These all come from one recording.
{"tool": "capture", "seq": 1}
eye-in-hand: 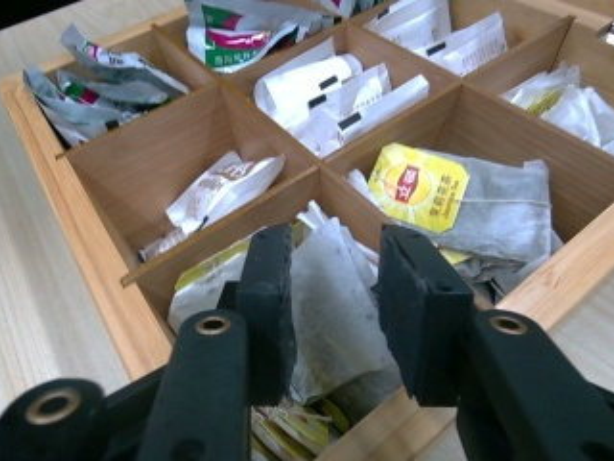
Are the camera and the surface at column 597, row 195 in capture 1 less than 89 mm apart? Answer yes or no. no
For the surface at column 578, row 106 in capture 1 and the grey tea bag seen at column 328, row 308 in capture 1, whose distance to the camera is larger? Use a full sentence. Checking the surface at column 578, row 106 in capture 1 against the grey tea bag seen at column 328, row 308 in capture 1, the farther from the camera turns out to be the surface at column 578, row 106 in capture 1.
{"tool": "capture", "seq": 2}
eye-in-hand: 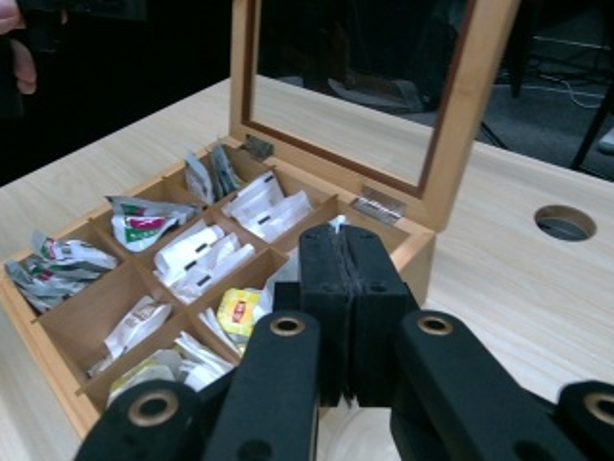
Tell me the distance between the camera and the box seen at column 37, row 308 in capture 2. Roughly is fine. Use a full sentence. As far as I can tell, the box seen at column 37, row 308 in capture 2 is 278 mm from the camera.
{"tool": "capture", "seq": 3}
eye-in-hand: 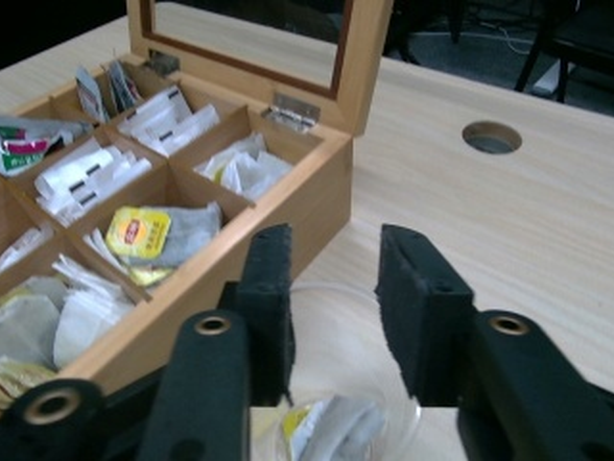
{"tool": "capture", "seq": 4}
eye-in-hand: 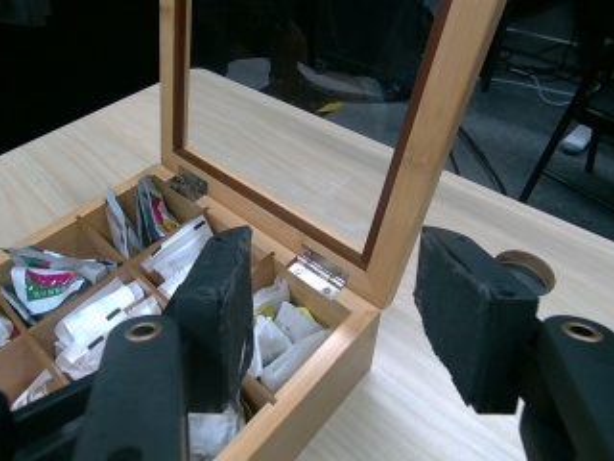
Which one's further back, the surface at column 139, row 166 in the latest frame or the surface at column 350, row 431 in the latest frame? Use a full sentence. Of the surface at column 139, row 166 in the latest frame and the surface at column 350, row 431 in the latest frame, the more distant from the viewpoint is the surface at column 139, row 166 in the latest frame.
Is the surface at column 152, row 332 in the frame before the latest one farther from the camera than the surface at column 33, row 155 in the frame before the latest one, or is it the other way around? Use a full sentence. Of the surface at column 152, row 332 in the frame before the latest one and the surface at column 33, row 155 in the frame before the latest one, the camera is farther from the surface at column 33, row 155 in the frame before the latest one.
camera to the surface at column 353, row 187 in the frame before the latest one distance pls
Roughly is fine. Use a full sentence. The distance between the camera and the surface at column 353, row 187 in the frame before the latest one comes out to 334 mm.
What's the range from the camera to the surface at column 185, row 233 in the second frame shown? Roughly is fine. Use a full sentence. In camera coordinates, the surface at column 185, row 233 in the second frame shown has a depth of 312 mm.
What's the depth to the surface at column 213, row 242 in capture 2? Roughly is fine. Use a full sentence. The surface at column 213, row 242 in capture 2 appears at a camera distance of 315 mm.
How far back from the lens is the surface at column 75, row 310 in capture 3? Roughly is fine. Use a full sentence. As far as I can tell, the surface at column 75, row 310 in capture 3 is 195 mm from the camera.
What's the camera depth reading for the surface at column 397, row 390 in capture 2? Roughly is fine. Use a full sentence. The distance from the camera to the surface at column 397, row 390 in capture 2 is 74 mm.
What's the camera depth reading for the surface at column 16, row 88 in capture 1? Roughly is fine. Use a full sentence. The camera is separated from the surface at column 16, row 88 in capture 1 by 186 mm.
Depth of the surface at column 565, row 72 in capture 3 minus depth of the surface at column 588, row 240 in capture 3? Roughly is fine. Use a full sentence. The depth of the surface at column 565, row 72 in capture 3 exceeds that of the surface at column 588, row 240 in capture 3 by 1001 mm.
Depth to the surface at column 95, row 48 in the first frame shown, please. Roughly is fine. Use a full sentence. The depth of the surface at column 95, row 48 in the first frame shown is 192 mm.
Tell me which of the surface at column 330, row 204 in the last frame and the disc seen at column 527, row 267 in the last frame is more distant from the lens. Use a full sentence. Of the surface at column 330, row 204 in the last frame and the disc seen at column 527, row 267 in the last frame, the one sitting further away is the disc seen at column 527, row 267 in the last frame.
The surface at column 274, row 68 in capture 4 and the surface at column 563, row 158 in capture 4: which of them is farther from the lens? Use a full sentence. Of the two, the surface at column 274, row 68 in capture 4 and the surface at column 563, row 158 in capture 4, the farther is the surface at column 563, row 158 in capture 4.
